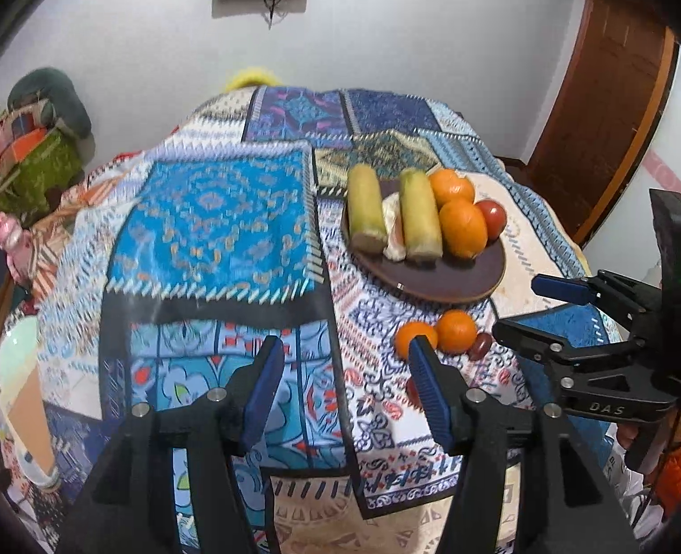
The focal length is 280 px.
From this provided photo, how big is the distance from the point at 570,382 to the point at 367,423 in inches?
5.20

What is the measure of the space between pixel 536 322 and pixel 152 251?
1.338ft

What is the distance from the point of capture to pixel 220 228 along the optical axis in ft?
0.872

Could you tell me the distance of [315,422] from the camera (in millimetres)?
171

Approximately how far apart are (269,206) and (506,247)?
0.304 m

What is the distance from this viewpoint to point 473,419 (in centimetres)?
6.3

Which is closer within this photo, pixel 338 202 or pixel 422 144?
pixel 338 202

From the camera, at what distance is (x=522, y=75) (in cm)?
115.3

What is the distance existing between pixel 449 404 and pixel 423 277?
19.6cm

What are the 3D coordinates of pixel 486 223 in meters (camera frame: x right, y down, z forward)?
(0.162, -0.059, 0.272)

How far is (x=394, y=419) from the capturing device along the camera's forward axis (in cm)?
17.7

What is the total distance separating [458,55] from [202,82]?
4.353ft

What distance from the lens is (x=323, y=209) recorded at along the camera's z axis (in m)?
0.309

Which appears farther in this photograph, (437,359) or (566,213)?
(566,213)

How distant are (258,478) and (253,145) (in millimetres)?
429

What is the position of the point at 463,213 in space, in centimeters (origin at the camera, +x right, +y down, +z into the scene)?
(12.1, -6.3, 24.6)

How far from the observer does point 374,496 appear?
5.48 inches

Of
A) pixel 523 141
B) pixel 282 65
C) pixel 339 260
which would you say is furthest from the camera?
pixel 523 141

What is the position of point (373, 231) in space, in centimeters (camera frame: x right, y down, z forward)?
(2.8, -3.9, 23.2)

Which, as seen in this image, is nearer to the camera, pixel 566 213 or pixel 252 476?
pixel 252 476

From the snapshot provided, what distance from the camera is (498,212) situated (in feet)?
0.886

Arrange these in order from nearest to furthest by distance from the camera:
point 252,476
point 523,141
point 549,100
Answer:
point 252,476, point 549,100, point 523,141

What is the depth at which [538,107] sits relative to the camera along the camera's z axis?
1.381 meters
